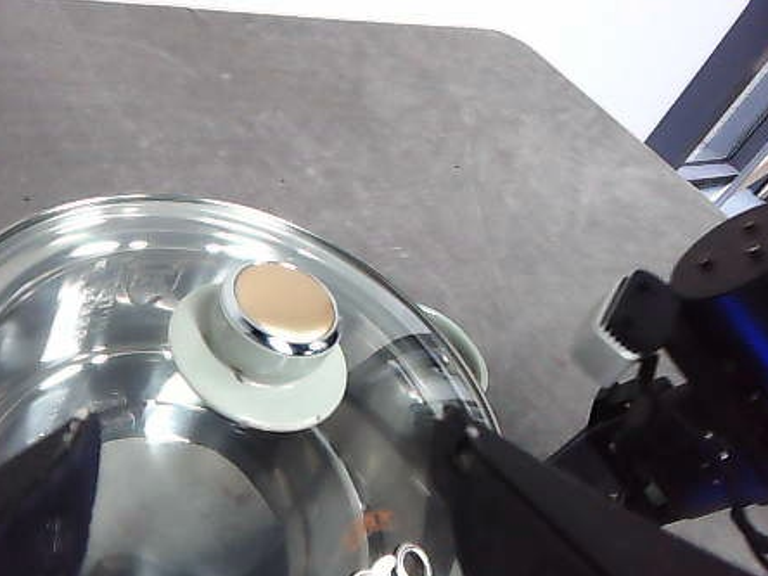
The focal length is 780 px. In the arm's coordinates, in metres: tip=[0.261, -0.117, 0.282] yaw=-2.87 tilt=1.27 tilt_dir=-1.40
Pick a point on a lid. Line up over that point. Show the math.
Lid: pixel (196, 433)
Spot straight below the gripper: below the picture
Gap right in the picture ≈ 0.030 m
Gap up in the picture ≈ 0.184 m
Picture right, in the arm's axes = (cos(yaw), sin(yaw)) = (cos(-2.87), sin(-2.87)) = (-0.963, -0.268)
Picture up, in the arm's axes = (-sin(yaw), cos(yaw)) = (0.268, -0.963)
Move = gap right × picture right + gap up × picture up = 0.030 × (-0.963, -0.268) + 0.184 × (0.268, -0.963) = (0.020, -0.185) m
New position = tip + move = (0.261, -0.117) + (0.020, -0.185) = (0.281, -0.302) m
Length of the move = √(0.020² + (-0.185)²) = 0.186 m
Already lined up (within 0.02 m)? 0.186 ≥ 0.02, so no
